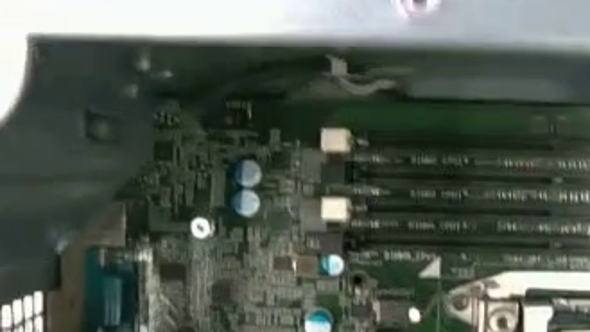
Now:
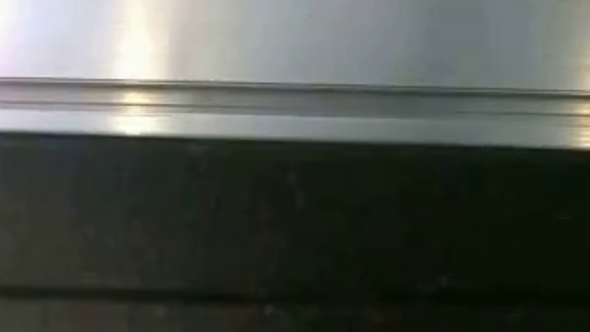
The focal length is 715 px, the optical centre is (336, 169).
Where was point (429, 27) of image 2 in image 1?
out of view
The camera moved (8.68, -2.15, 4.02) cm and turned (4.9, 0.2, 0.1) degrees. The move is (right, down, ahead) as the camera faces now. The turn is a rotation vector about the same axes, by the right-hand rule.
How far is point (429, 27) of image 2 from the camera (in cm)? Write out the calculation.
In image 1: out of view, so can't triangulate
Estimated depth ≈ 22.3 cm
